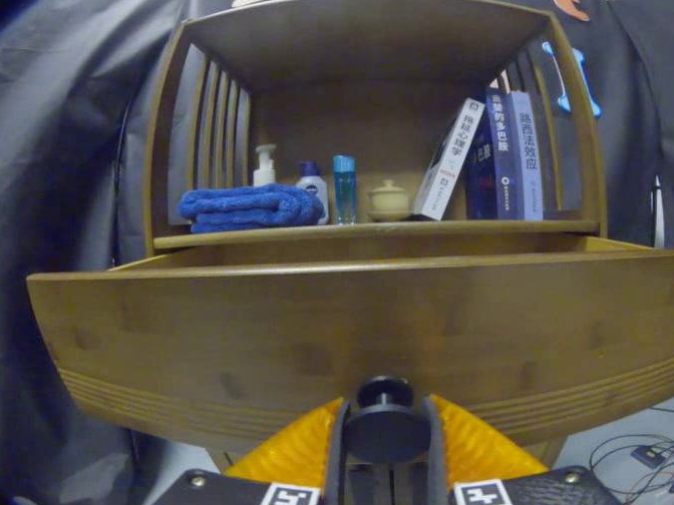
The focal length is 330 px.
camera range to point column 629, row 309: 11.9 cm.
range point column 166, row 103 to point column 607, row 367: 52.8 cm.
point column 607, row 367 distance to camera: 12.4 cm.
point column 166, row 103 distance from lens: 34.5 cm.
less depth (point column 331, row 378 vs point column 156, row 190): Point column 331, row 378.
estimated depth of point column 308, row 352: 14.0 cm.
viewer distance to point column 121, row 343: 15.6 cm.
